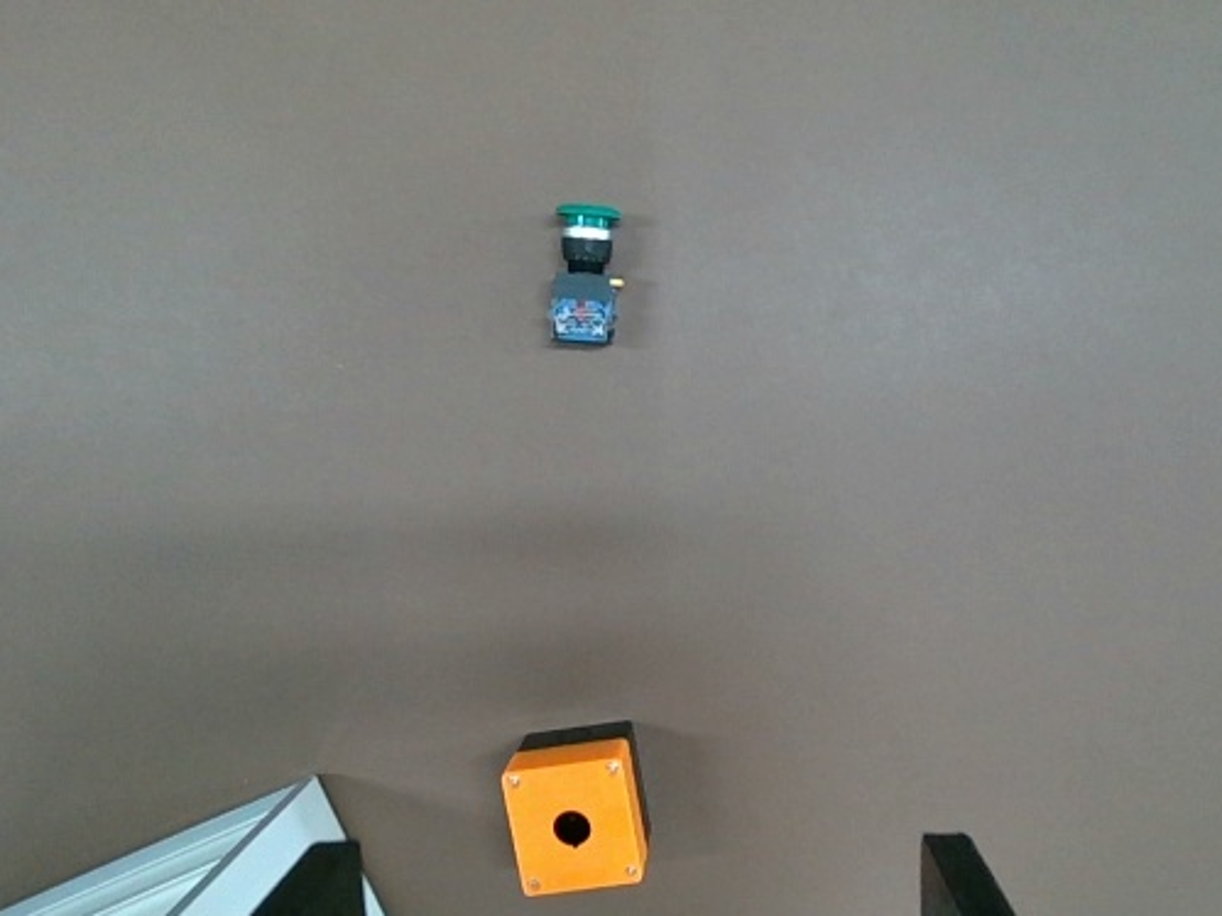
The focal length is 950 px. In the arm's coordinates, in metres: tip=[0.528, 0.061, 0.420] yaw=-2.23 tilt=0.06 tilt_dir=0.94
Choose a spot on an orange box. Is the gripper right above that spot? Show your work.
Orange box: at (571, 780)
Where the gripper would land: (722, 523)
Error right in the picture ≈ -0.086 m
Error up in the picture ≈ -0.142 m
Picture right, in the arm's axes = (cos(yaw), sin(yaw)) = (cos(-2.23), sin(-2.23)) = (-0.612, -0.790)
Picture up, in the arm's axes = (-sin(yaw), cos(yaw)) = (0.790, -0.612)
Move = error right × picture right + error up × picture up = -0.086 × (-0.612, -0.790) + (-0.142) × (0.790, -0.612) = (-0.060, 0.155) m
Target = tip + move = (0.528, 0.061) + (-0.060, 0.155) = (0.468, 0.216) m
Length of the move = √((-0.060)² + 0.155²) = 0.166 m
Lined up (within 0.02 m)? 0.166 ≥ 0.02, so no
